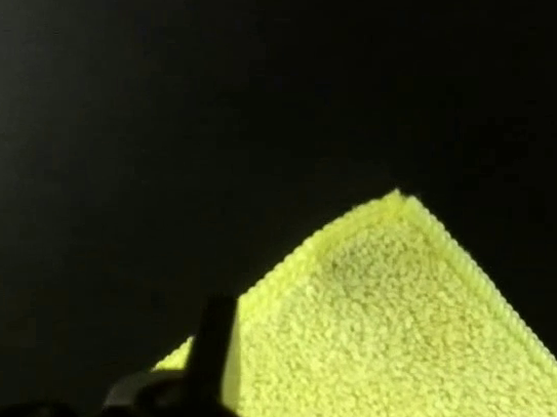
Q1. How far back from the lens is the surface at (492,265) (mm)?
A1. roughly 194 millimetres

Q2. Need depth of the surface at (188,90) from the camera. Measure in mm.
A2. roughly 177 millimetres

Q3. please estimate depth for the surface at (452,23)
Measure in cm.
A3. roughly 17.1 centimetres

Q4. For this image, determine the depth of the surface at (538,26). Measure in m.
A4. roughly 0.171 metres

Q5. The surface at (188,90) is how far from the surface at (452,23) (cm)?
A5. roughly 6.3 centimetres

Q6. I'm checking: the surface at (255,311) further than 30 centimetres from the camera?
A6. no

